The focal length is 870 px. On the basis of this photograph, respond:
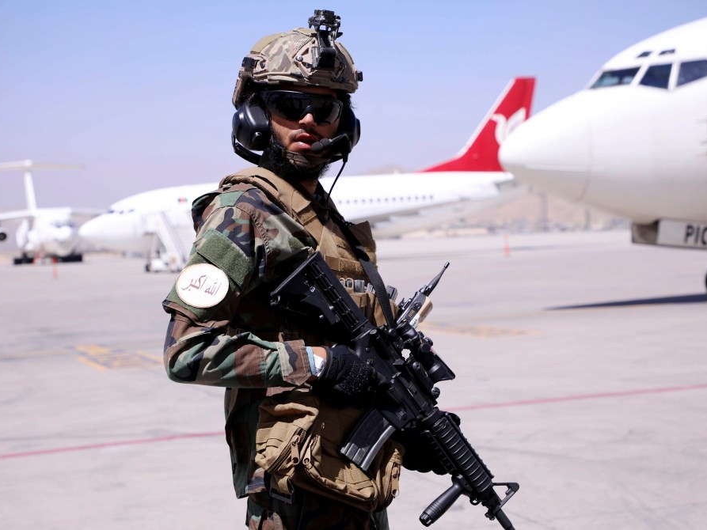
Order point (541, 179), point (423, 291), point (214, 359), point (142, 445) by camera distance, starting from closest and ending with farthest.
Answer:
point (214, 359) → point (423, 291) → point (142, 445) → point (541, 179)

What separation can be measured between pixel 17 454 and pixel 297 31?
475 cm

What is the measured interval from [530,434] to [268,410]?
4238 millimetres

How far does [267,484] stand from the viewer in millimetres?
2401

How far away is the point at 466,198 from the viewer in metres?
35.6

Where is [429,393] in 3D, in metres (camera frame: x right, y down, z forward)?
(0.22, 0.38, 2.57)

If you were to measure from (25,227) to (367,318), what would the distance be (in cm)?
5117

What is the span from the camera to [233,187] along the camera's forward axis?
8.32 feet

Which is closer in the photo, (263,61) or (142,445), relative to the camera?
(263,61)

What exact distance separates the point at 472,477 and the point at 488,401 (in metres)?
4.83

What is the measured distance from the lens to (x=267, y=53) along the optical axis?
8.62 feet

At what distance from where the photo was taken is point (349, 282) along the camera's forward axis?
2.60m

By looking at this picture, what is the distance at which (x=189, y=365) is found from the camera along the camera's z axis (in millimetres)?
2285

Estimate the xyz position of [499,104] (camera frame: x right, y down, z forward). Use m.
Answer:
(6.46, -7.11, 38.54)

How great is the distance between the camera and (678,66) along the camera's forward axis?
490 inches

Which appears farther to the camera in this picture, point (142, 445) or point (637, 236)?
point (637, 236)

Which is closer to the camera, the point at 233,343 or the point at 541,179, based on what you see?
the point at 233,343

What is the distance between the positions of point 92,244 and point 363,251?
1249 inches

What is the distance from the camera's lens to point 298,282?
2.37 metres

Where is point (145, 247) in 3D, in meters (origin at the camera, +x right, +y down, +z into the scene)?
(-7.62, -0.62, 31.88)

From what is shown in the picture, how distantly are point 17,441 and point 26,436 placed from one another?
17 cm

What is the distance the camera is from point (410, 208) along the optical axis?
34.3 m

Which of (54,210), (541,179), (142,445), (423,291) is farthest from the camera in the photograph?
(54,210)
